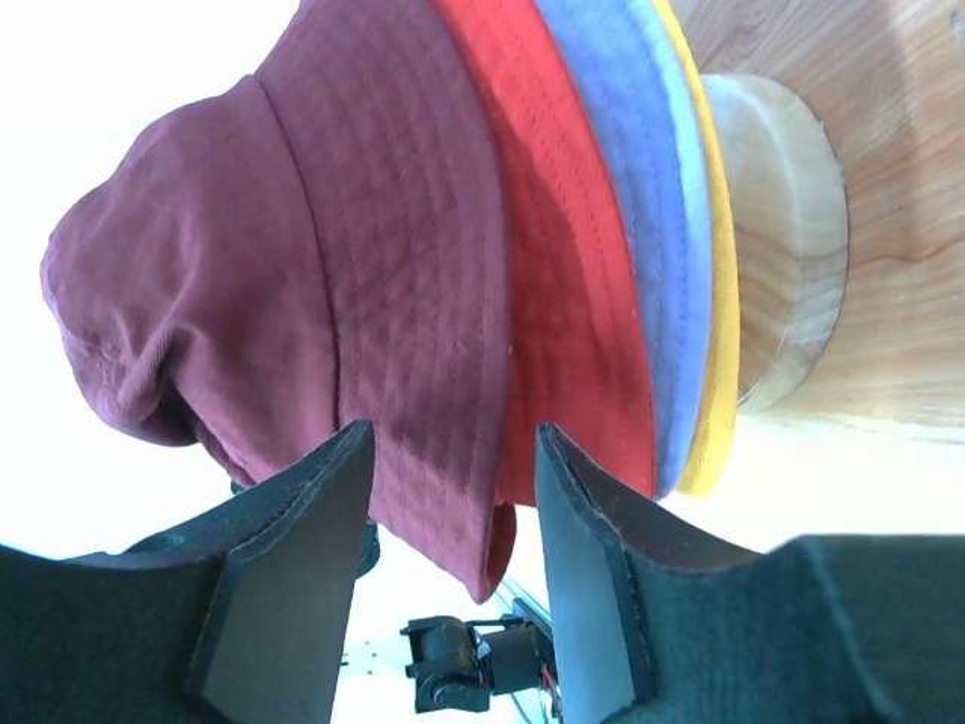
Q1. Counting pixel columns from the left edge, does the maroon hat at <282, 272> sit in a lower-numbered column than the orange hat at <581, 373>?
A1. yes

Q2. Suppose a grasp at the current spot misses the maroon hat at <282, 272>. Seen from the camera, which side of the maroon hat at <282, 272> did the empty grasp land on, left or right?
A2. right

